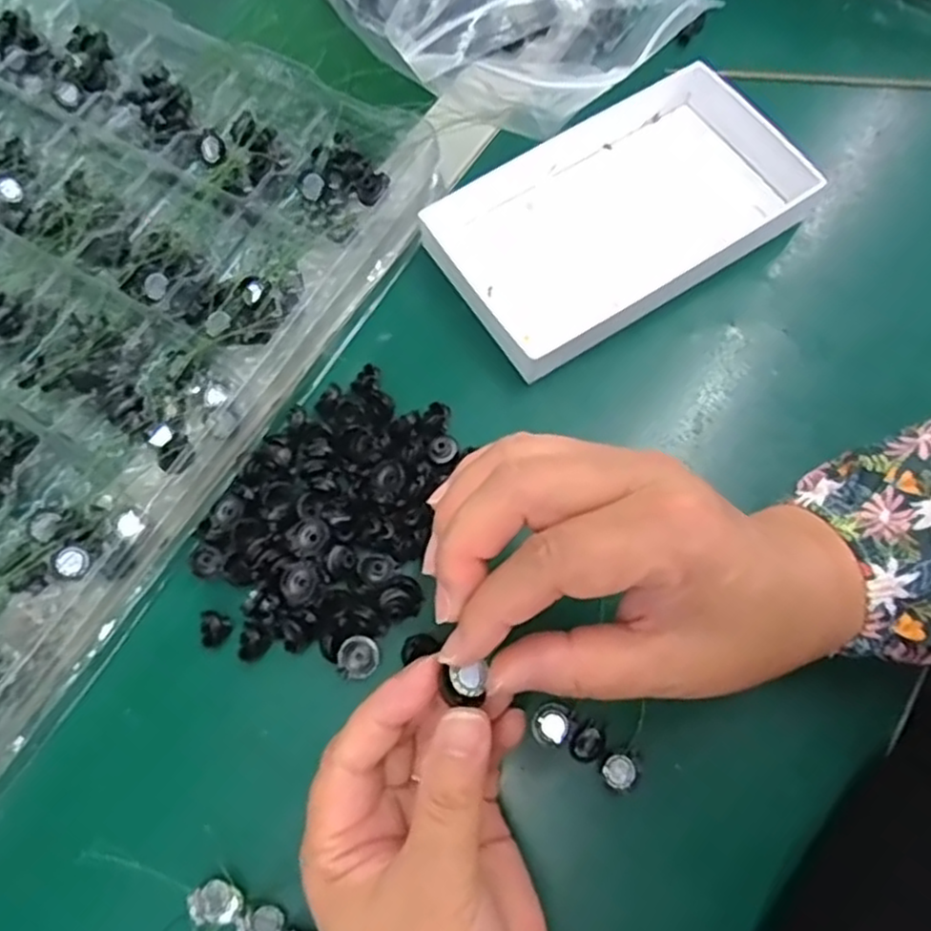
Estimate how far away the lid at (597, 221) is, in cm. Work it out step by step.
Endpoints: (468, 308), (774, 126)
Real size ≈ 18.2 cm
Size in pixels = √((774 − 468)² + (308 − 126)²) = 356 px
Focal length ≈ 720 px
Depth = focal length × real size / size in pixels = 720 × 18.2 / 356 = 36.8 cm
